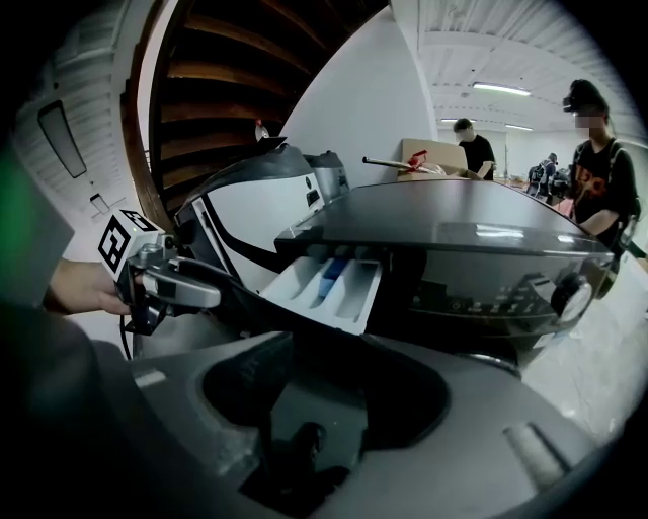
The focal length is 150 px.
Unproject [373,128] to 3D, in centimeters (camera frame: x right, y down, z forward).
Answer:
(45.3, -120.3, 111.5)

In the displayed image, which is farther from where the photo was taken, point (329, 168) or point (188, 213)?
point (329, 168)

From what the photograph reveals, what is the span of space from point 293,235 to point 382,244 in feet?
0.519

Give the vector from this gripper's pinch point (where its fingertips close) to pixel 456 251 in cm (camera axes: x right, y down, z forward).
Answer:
(13.9, -6.0, 1.8)

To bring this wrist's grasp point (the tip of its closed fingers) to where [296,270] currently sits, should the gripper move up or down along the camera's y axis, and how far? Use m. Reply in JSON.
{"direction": "up", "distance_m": 0.039}

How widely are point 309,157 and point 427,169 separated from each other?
32.06 inches

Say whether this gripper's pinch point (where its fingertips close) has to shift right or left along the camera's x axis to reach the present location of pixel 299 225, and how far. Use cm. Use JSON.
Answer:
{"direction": "left", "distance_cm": 4.4}

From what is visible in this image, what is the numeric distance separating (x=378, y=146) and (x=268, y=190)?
1.326 meters

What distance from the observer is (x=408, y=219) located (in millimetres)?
175

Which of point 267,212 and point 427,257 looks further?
point 267,212

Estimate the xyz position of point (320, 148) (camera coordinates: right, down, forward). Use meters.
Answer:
(-0.035, -1.153, 1.391)

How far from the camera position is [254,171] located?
0.420 metres

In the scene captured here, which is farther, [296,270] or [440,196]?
[440,196]

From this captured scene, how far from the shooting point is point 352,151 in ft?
4.301

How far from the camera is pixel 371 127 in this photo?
3.660ft

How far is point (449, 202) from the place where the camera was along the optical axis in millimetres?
201

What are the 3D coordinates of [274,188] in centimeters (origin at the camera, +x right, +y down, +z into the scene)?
(-15.7, -22.8, 45.2)

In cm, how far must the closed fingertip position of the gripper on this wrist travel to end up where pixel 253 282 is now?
57.6

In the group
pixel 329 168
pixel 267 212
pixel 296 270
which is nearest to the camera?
pixel 296 270

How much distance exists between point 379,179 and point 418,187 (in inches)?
48.55

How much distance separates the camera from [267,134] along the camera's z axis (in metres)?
0.627

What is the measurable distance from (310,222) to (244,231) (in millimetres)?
315

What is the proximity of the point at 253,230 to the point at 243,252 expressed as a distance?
10.7 cm

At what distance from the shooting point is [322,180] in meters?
1.054

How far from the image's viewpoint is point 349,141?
1258 millimetres

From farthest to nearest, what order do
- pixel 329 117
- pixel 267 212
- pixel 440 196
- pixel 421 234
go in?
1. pixel 329 117
2. pixel 267 212
3. pixel 440 196
4. pixel 421 234

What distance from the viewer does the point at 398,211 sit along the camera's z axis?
21.1cm
